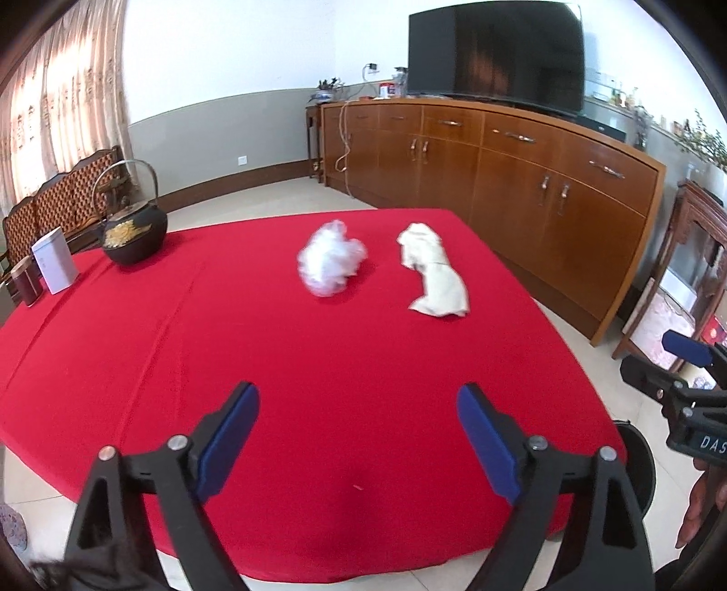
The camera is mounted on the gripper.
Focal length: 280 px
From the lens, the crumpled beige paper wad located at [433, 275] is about 0.28 m away.
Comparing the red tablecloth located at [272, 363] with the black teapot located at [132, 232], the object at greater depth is the black teapot.
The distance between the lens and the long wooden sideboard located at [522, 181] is 0.88 m.
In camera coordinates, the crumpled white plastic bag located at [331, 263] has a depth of 0.28 m.
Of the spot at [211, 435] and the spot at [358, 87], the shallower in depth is the spot at [211, 435].
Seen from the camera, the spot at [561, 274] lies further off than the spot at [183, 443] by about 0.82 m.
